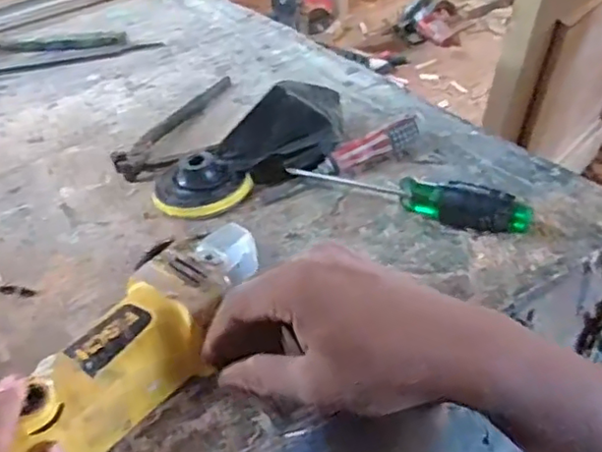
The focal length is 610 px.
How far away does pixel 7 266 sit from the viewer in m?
0.53

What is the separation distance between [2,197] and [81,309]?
220 mm

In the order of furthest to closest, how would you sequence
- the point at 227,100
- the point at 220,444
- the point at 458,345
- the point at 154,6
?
the point at 154,6 → the point at 227,100 → the point at 220,444 → the point at 458,345

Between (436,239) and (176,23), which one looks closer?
(436,239)

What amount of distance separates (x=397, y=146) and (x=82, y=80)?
50.0cm

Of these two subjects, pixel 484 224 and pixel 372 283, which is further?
pixel 484 224

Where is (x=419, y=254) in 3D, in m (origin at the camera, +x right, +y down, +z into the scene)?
(0.092, 0.022, 0.470)

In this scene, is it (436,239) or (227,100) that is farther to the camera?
(227,100)

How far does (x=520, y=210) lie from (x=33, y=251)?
16.27 inches

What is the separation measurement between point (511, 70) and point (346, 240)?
2.174ft

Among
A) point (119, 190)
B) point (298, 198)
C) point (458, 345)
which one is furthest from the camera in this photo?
point (119, 190)

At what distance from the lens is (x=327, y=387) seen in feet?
1.00

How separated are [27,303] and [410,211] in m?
0.32

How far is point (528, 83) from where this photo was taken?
3.389 ft

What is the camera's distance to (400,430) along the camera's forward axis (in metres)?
0.45

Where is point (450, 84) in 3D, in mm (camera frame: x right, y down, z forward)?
(602, -570, 2450)

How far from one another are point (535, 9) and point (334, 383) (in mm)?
802

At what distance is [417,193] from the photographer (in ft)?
1.61

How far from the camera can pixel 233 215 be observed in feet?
1.79

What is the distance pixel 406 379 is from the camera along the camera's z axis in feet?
0.99

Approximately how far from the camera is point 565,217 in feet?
1.58

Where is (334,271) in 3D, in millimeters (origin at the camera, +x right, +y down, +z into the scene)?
(17, 23, 308)

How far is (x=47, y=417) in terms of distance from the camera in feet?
1.04
